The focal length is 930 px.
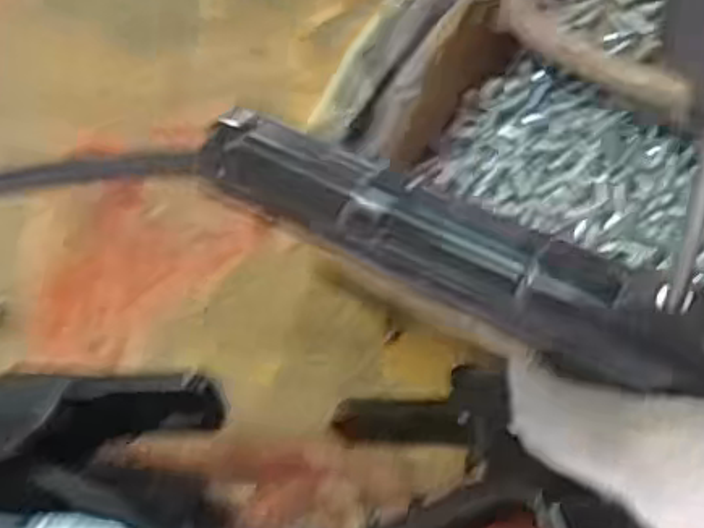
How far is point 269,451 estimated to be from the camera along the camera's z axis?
315mm

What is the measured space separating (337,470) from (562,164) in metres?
0.132

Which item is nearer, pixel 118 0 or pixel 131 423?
pixel 131 423

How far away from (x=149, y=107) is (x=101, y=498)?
173 mm

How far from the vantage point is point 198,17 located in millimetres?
417

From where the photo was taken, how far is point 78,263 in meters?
0.362

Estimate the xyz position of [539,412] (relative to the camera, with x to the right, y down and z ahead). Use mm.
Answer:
(47, 37, 230)

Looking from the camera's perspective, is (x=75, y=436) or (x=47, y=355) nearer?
(x=75, y=436)

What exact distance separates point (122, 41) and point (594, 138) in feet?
0.676

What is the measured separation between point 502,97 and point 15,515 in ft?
0.700

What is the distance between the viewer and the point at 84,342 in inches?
13.78

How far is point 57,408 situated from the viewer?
0.278 m

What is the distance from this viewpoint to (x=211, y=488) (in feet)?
1.028

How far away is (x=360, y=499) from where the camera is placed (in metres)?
0.306

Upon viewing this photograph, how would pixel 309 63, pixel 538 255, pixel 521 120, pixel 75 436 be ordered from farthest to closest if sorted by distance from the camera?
pixel 309 63 > pixel 521 120 > pixel 75 436 > pixel 538 255

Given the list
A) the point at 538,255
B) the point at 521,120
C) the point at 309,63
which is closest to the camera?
the point at 538,255

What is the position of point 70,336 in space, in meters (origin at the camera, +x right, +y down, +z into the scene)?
(-0.099, 0.026, 0.353)

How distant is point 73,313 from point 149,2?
0.148 metres

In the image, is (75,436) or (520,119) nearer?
(75,436)

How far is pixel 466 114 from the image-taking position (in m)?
0.346

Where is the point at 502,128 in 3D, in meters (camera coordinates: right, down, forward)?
(0.056, -0.050, 0.339)

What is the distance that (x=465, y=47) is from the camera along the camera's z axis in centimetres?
33.5
